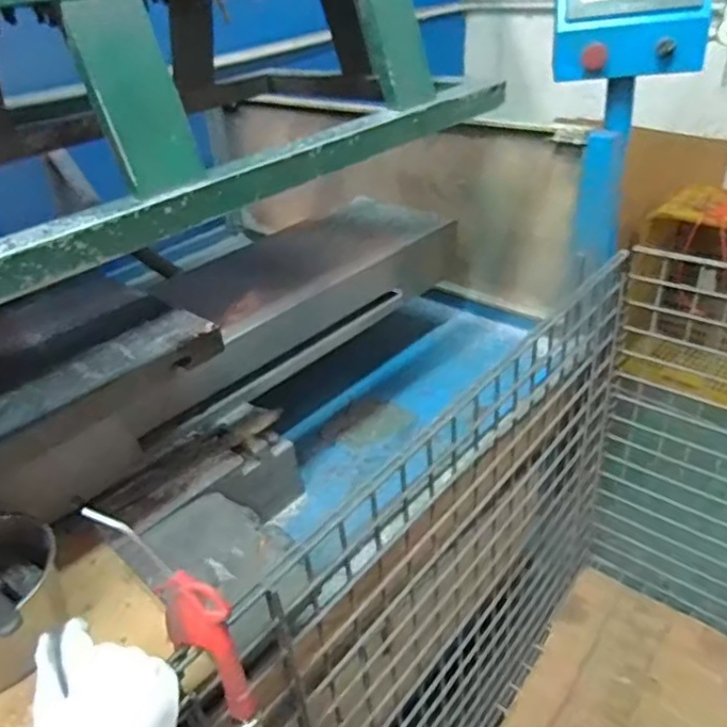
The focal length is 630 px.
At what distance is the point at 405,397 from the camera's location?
1.094 metres

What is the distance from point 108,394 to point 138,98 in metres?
0.302

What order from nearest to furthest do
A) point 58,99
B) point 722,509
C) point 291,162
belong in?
point 291,162, point 58,99, point 722,509

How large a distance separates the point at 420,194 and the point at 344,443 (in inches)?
22.58

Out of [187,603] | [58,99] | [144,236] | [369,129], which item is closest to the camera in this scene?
[187,603]

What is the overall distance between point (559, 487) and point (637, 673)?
1.265 ft

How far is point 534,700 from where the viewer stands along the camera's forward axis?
119.4 cm

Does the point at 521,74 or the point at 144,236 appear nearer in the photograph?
the point at 144,236

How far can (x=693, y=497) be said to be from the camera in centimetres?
138.8

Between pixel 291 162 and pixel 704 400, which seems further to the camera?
pixel 704 400

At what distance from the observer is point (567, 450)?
3.635 ft

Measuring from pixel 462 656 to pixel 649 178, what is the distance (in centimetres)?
169.8

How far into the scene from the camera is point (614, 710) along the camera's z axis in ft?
3.811

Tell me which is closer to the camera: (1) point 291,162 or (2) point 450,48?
(1) point 291,162

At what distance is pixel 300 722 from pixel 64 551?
314 mm

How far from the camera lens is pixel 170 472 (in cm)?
79.6

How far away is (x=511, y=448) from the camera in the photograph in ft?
2.937

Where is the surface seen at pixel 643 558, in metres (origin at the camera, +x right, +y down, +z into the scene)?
(0.633, 0.440, 1.454)

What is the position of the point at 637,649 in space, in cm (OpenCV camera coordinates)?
(56.2, 58.6, 132.0)

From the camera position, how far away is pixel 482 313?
4.465ft

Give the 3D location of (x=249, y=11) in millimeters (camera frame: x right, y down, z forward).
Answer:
(-321, -995, 1730)

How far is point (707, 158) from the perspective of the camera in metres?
1.983

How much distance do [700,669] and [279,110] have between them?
144.7cm
